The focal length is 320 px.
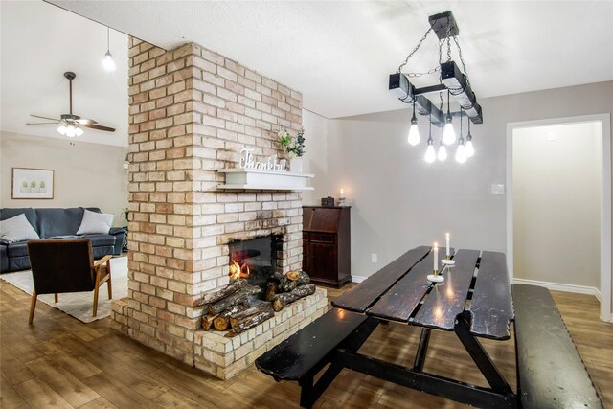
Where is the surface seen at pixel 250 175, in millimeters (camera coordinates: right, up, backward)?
(-413, 212, -2350)

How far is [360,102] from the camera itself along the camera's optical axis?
3.70m

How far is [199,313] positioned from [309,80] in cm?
224

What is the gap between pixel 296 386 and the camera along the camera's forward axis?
199 centimetres

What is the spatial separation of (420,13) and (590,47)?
4.85 ft

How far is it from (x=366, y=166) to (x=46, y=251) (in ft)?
11.8

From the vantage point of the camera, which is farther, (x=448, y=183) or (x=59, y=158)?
(x=59, y=158)

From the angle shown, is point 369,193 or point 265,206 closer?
point 265,206

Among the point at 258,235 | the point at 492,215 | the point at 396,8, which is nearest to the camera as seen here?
the point at 396,8

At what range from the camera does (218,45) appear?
230cm

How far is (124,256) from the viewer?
20.3 feet

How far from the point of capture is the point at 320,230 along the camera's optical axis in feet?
13.6

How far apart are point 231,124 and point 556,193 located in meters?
4.01

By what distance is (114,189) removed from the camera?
7.10 metres

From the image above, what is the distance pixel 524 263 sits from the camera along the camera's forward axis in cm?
415

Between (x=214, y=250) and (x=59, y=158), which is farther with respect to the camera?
(x=59, y=158)

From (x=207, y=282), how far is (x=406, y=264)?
1566mm

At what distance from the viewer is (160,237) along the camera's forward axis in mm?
2439

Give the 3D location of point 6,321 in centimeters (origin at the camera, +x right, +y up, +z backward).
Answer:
(-282, -110, -299)

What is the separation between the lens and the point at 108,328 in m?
2.84

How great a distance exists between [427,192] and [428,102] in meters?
1.66

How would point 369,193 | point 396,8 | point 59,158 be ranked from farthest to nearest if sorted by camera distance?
point 59,158
point 369,193
point 396,8

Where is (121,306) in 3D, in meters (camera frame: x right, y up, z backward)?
(-1.60, -0.89, -2.76)
